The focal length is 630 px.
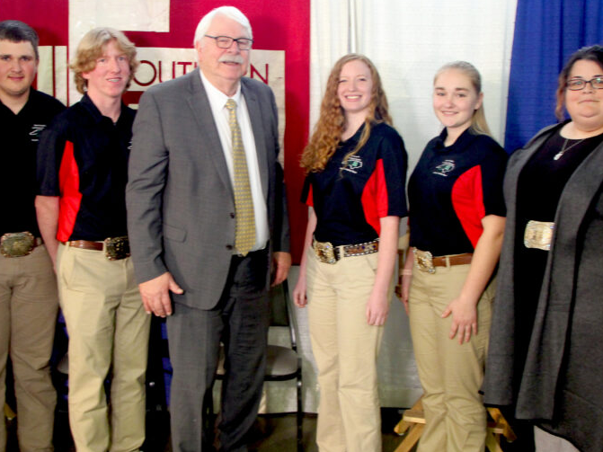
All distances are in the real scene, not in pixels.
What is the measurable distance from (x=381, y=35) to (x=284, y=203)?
3.80 ft

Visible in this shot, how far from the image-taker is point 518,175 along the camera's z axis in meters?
2.17

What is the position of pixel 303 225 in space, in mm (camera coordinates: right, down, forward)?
(7, -4, 3314)

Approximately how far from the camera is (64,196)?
7.94 feet

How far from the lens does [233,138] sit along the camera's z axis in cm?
235

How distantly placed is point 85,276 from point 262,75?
1412mm

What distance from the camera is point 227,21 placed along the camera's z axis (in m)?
2.28

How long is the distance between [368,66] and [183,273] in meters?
1.05

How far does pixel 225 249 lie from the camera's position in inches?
90.9

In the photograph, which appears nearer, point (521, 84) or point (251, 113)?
point (251, 113)

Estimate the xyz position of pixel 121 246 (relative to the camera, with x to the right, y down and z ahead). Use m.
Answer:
(-0.71, 0.08, 2.45)

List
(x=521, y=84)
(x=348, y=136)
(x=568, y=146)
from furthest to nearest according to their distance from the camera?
(x=521, y=84)
(x=348, y=136)
(x=568, y=146)

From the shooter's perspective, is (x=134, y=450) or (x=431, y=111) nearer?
(x=134, y=450)

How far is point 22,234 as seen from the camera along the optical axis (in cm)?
245

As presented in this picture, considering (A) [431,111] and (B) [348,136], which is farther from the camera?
(A) [431,111]

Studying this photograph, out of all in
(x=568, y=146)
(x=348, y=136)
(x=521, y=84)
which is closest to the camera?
(x=568, y=146)

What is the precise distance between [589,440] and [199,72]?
181 cm

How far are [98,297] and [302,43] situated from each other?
1.64 metres

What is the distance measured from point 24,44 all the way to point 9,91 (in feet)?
0.65

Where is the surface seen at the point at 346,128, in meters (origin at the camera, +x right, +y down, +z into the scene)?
(0.17, -0.38, 2.51)

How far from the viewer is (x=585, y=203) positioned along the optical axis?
1963 millimetres

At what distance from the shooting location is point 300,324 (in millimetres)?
3465

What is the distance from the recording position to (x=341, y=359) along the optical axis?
2486 mm
